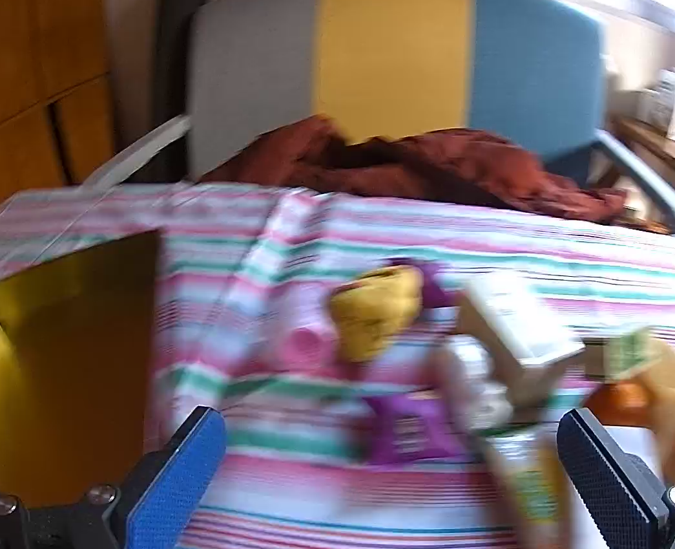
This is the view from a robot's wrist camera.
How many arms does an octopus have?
An octopus has eight arms.
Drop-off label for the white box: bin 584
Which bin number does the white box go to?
The white box goes to bin 584.
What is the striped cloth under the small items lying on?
on a table
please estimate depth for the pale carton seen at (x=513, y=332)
25 cm
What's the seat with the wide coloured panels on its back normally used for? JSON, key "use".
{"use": "sitting"}
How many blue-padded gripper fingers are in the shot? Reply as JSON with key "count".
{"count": 2}
